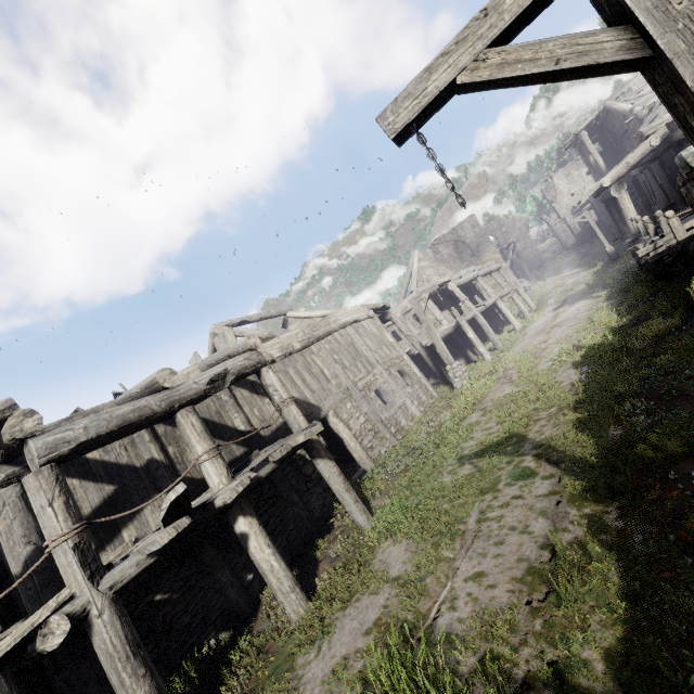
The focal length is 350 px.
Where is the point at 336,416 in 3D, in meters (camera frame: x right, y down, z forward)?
(-0.36, 2.45, 12.18)

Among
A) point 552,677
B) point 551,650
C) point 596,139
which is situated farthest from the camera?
point 596,139

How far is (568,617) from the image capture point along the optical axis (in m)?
3.41

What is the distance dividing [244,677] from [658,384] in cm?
895

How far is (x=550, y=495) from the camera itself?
17.0 ft

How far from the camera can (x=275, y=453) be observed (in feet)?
23.4

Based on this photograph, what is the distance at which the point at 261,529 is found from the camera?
6426 mm

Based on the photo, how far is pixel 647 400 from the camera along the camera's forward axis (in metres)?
6.45

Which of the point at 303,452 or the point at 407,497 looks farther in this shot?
the point at 303,452

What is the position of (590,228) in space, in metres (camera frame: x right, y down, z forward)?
(36.20, -17.65, 51.59)

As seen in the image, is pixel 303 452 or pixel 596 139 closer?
pixel 303 452

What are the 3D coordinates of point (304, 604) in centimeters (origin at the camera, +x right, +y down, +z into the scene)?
(-76, 454, 612)

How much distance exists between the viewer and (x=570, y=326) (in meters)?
14.8

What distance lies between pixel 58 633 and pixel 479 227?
141ft

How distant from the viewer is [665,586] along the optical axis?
3188mm

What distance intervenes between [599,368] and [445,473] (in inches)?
191

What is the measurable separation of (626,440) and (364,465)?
798cm

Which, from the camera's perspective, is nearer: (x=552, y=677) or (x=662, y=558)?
(x=552, y=677)

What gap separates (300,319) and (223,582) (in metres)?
14.2

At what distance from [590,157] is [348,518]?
3592 centimetres

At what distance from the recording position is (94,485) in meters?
7.08

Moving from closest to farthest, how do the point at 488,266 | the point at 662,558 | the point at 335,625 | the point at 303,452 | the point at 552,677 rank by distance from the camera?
the point at 552,677 < the point at 662,558 < the point at 335,625 < the point at 303,452 < the point at 488,266

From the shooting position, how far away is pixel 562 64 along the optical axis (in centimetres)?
190
